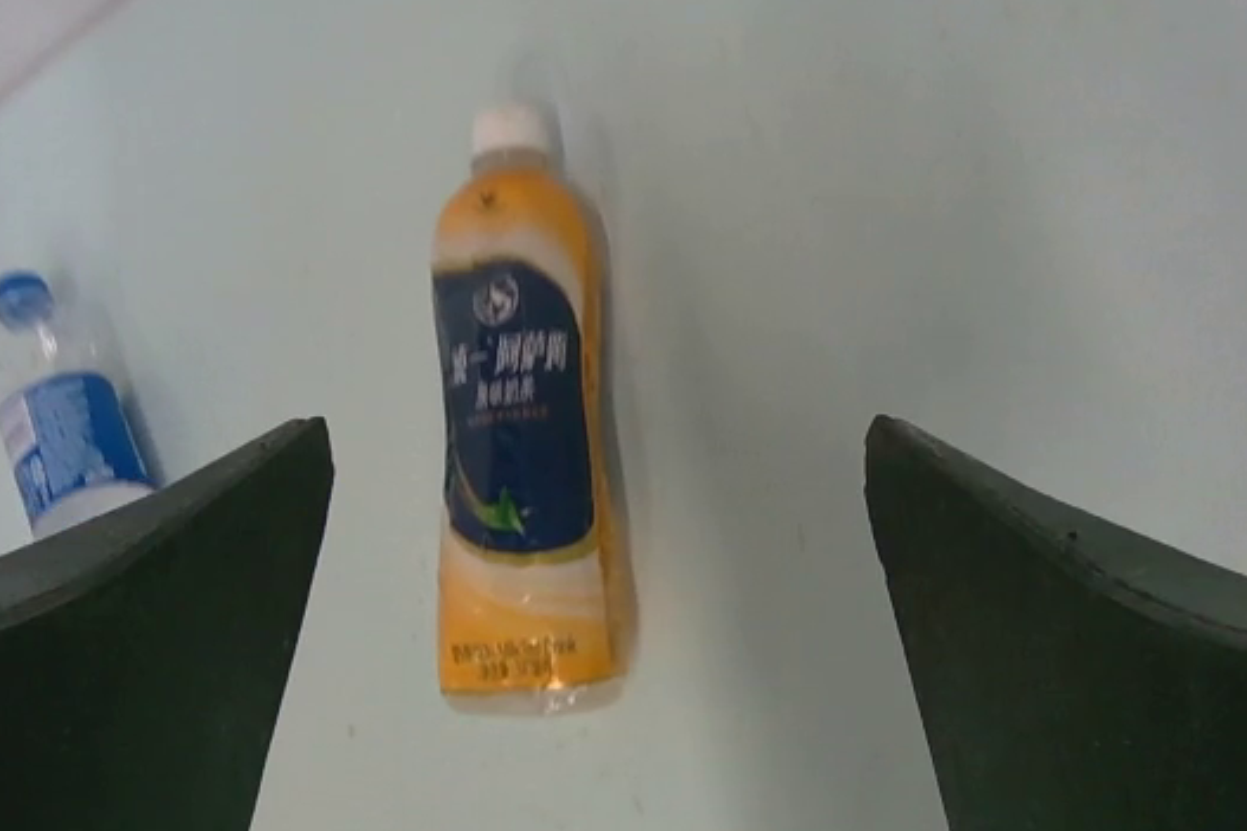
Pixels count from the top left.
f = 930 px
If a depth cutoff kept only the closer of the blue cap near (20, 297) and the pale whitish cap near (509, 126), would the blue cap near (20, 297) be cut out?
yes
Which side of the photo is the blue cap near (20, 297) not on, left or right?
right
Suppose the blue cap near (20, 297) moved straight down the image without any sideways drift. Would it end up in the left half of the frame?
yes
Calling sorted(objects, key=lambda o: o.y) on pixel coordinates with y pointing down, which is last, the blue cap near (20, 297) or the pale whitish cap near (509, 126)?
the blue cap
